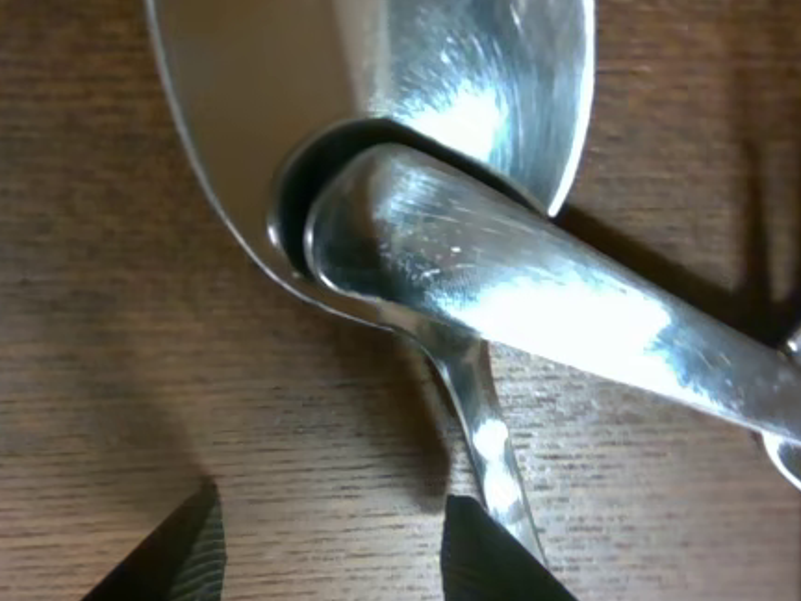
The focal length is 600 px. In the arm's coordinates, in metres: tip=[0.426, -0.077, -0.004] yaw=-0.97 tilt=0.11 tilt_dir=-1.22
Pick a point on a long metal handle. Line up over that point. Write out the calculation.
Long metal handle: at (429, 247)
Spot straight below the gripper: (322, 505)
Gap right in the picture ≈ 0.011 m
Gap up in the picture ≈ 0.048 m
Picture right, in the arm's axes = (cos(yaw), sin(yaw)) = (cos(-0.97), sin(-0.97)) = (0.565, -0.825)
Picture up, in the arm's axes = (-sin(yaw), cos(yaw)) = (0.825, 0.565)
Move = gap right × picture right + gap up × picture up = 0.011 × (0.565, -0.825) + 0.048 × (0.825, 0.565) = (0.046, 0.018) m
New position = tip + move = (0.426, -0.077) + (0.046, 0.018) = (0.472, -0.059) m
Length of the move = √(0.046² + 0.018²) = 0.049 m
Lined up to begin with (within 0.02 m)? 0.049 ≥ 0.02, so no
